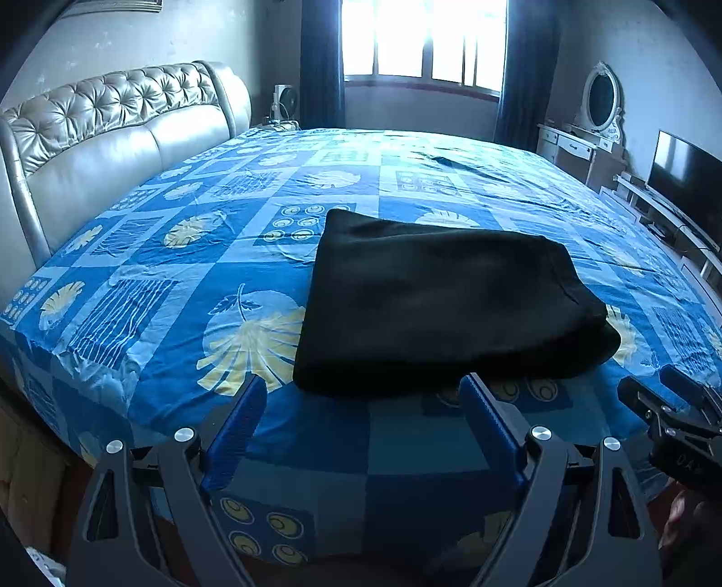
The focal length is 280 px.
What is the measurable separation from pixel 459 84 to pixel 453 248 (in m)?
3.232

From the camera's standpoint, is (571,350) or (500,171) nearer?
(571,350)

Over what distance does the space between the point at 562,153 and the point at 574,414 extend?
9.347ft

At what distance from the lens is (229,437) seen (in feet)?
0.239

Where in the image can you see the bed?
(134, 271)

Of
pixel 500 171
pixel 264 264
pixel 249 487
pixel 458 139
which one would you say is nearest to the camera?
pixel 249 487

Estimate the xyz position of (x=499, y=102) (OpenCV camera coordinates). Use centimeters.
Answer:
(151.3, -211.9, 222.4)

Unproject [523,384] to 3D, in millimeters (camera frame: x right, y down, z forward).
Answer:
(142, 79, 202)

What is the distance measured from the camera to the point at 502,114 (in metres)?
2.234

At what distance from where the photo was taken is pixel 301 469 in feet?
0.509

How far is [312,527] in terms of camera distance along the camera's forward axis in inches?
4.99

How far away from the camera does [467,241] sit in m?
0.264

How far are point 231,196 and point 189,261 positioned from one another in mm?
269

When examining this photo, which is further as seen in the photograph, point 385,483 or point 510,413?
point 385,483

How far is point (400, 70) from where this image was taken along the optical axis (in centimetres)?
231.2

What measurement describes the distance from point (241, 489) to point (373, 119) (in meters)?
3.227

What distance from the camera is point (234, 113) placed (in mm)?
1235

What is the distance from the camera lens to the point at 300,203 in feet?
1.609
